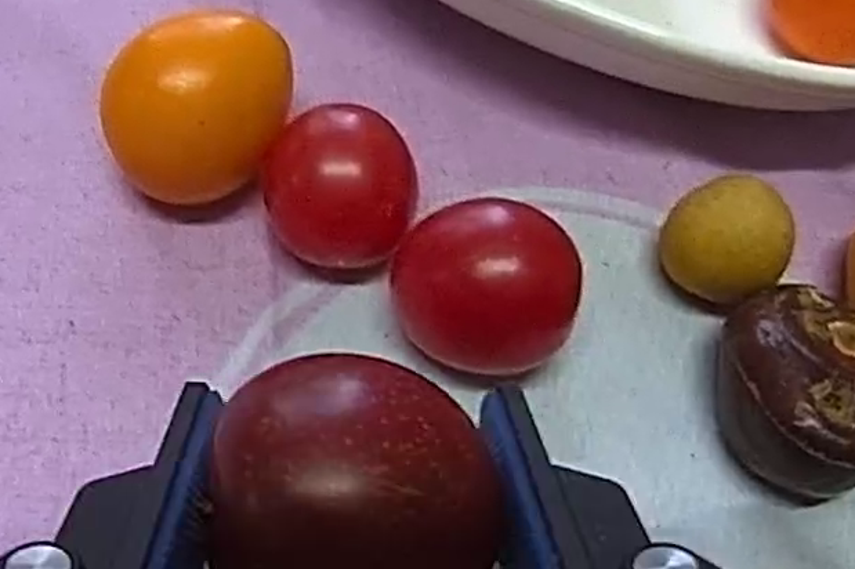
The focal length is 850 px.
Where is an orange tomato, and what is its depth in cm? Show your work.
Pixel: (195, 107)
Endpoints: (196, 11), (196, 207)
Size in pixels = 207 - 11 = 196 px
Actual size: about 3.7 cm
Distance from the camera = focal length * actual size / size in pixels = 850 * 3.7 / 196 = 16.0 cm
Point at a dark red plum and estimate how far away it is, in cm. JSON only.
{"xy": [352, 500], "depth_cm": 8.9}
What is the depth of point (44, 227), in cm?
16.0
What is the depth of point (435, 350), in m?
0.14
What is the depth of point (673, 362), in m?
0.15
